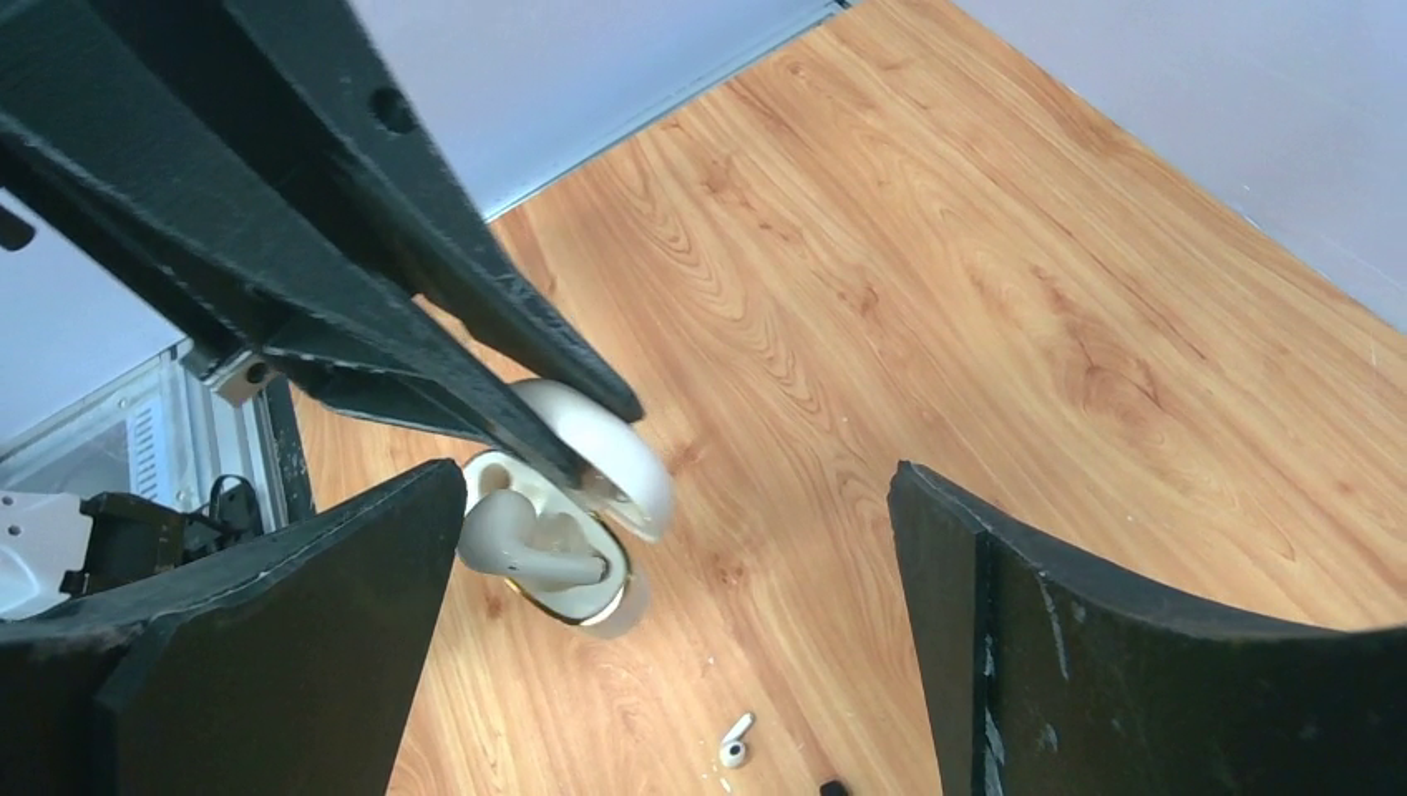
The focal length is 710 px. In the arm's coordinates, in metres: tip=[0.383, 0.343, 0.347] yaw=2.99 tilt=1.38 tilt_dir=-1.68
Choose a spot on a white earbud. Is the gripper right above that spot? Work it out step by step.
White earbud: pixel (500, 521)
Where the gripper would land: (667, 480)
Error right in the picture: about -0.040 m
Error up in the picture: about -0.005 m
Picture right, in the arm's axes = (cos(yaw), sin(yaw)) = (cos(2.99), sin(2.99)) = (-0.989, 0.151)
Picture up, in the arm's axes = (-sin(yaw), cos(yaw)) = (-0.151, -0.989)
Move = error right * picture right + error up * picture up = -0.040 * (-0.989, 0.151) + (-0.005) * (-0.151, -0.989) = (0.040, -0.001) m
Target = tip + move = (0.383, 0.343) + (0.040, -0.001) = (0.423, 0.342) m
Length of the move = sqrt(0.040^2 + (-0.001)^2) = 0.040 m
Lined up (within 0.02 m)? 0.040 >= 0.02, so no
